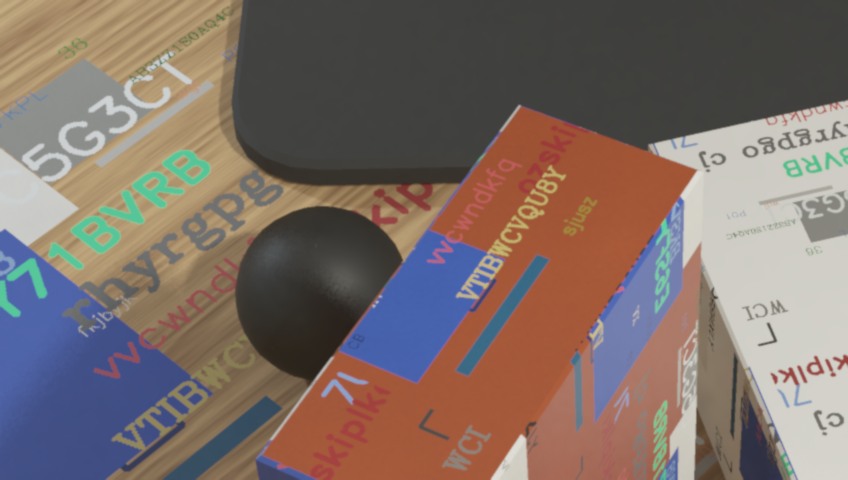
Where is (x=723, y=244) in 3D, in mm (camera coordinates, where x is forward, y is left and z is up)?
(577, -68, -1)

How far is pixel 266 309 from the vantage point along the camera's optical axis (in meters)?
0.60

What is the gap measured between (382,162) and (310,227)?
0.208 ft

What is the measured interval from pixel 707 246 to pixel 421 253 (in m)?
0.15

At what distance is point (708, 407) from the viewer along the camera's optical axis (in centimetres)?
59.9

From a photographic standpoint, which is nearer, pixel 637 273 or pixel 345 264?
pixel 637 273

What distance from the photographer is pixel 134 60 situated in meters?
0.71

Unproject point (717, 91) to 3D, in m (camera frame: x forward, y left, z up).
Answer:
(0.670, -0.078, 0.039)

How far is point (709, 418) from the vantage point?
60.1 centimetres

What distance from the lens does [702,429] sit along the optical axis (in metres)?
0.61

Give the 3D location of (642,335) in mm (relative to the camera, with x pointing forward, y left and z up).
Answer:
(449, -39, -17)

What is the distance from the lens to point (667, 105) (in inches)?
26.29

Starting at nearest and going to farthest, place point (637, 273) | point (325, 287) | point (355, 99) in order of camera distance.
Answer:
point (637, 273)
point (325, 287)
point (355, 99)

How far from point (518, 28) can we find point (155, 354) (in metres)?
0.14

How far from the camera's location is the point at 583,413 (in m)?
0.43

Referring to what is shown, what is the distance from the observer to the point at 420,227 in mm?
658

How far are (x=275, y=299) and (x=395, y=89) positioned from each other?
0.10 meters

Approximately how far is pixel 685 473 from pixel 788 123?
0.405 ft

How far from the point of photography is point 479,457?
408mm

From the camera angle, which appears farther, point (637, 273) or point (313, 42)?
point (313, 42)

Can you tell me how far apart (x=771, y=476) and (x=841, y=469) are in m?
0.02

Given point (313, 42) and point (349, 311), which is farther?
point (313, 42)

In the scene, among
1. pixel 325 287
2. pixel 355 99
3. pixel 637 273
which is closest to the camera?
pixel 637 273
